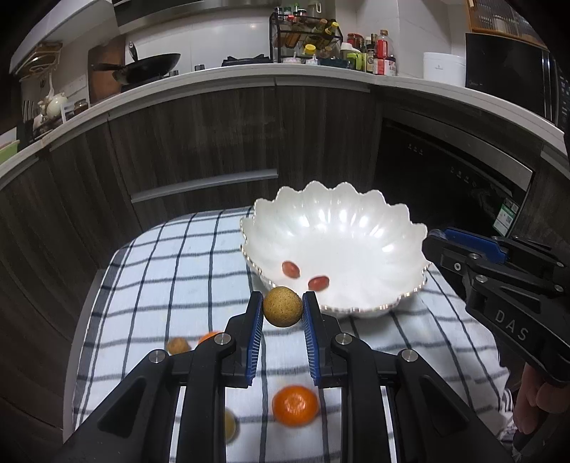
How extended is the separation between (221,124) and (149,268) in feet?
1.73

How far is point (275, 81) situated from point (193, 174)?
43.2 centimetres

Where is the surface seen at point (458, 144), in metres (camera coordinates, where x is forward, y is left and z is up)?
(0.383, -0.454, 0.255)

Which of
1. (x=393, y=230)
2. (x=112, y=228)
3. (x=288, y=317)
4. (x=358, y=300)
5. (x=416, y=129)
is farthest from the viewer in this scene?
(x=112, y=228)

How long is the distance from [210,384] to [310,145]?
0.81m

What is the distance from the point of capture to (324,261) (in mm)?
338

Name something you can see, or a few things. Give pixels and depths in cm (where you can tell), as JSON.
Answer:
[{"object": "checked cloth", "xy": [178, 271], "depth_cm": 32.8}, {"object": "white scalloped bowl", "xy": [356, 228], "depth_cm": 38.8}, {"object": "round tan fruit", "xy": [282, 306], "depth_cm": 10.9}, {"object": "wok", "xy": [150, 68]}, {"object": "spice rack", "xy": [303, 32]}]

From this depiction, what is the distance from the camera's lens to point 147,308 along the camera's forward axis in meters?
0.27

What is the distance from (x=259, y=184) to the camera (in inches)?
31.32

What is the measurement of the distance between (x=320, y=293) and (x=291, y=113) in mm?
624

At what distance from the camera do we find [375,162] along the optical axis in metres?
0.80

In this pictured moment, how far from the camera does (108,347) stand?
0.681ft

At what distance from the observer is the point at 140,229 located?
2.573ft

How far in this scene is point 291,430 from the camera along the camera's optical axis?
0.519ft

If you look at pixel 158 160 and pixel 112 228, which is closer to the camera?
pixel 158 160

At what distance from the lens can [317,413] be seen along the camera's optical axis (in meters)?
0.17

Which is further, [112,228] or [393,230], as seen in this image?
[112,228]

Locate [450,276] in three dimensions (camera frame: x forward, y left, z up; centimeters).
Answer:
(51.2, -50.6, -10.3)
